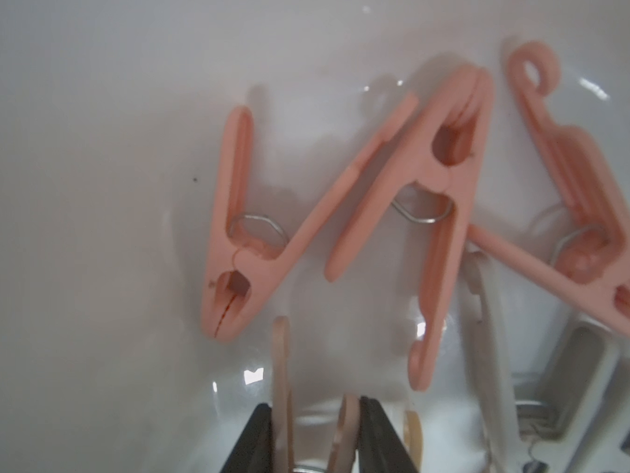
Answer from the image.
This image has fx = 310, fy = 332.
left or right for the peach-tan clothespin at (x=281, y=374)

left

